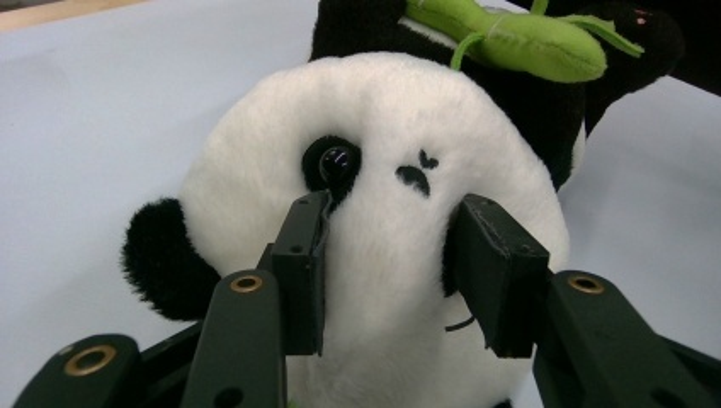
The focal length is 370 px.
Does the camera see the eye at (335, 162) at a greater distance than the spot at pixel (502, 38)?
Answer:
no
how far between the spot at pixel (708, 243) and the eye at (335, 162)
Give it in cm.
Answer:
28.8
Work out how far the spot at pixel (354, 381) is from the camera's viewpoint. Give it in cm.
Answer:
9.8
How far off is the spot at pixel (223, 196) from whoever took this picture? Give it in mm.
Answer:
105
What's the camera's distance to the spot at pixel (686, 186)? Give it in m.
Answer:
0.288
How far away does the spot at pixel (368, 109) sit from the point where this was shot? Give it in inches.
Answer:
4.5
